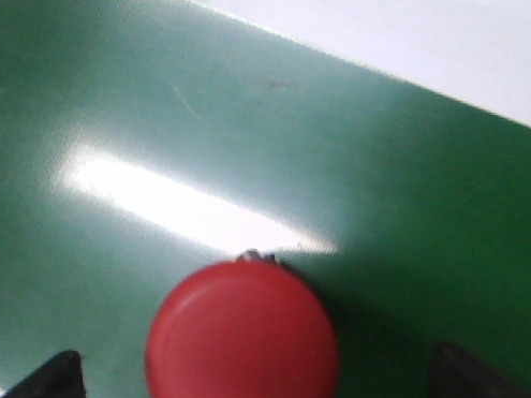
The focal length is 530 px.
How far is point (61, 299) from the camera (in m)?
0.186
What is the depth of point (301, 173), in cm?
18.0
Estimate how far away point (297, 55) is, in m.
0.182
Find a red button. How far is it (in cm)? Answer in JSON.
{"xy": [241, 357], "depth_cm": 11.5}
